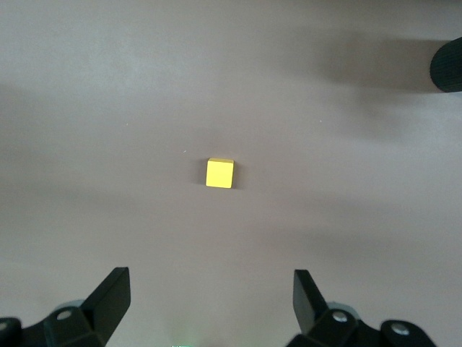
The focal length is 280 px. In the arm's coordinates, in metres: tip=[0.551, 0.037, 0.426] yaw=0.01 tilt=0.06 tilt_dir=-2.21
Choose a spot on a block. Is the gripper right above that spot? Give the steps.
Block: at (219, 173)
Spot straight below the gripper: (232, 172)
Offset right in the picture ≈ -0.025 m
Offset up in the picture ≈ -0.003 m
Picture right, in the arm's axes = (cos(yaw), sin(yaw)) = (cos(0.01), sin(0.01)) = (1.000, 0.010)
Picture up, in the arm's axes = (-sin(yaw), cos(yaw)) = (-0.010, 1.000)
Move = offset right × picture right + offset up × picture up = -0.025 × (1.000, 0.010) + (-0.003) × (-0.010, 1.000) = (-0.025, -0.003) m
New position = tip + move = (0.551, 0.037) + (-0.025, -0.003) = (0.526, 0.034) m
Length of the move = √((-0.025)² + (-0.003)²) = 0.025 m
Lined up (within 0.02 m)? 0.025 ≥ 0.02, so no
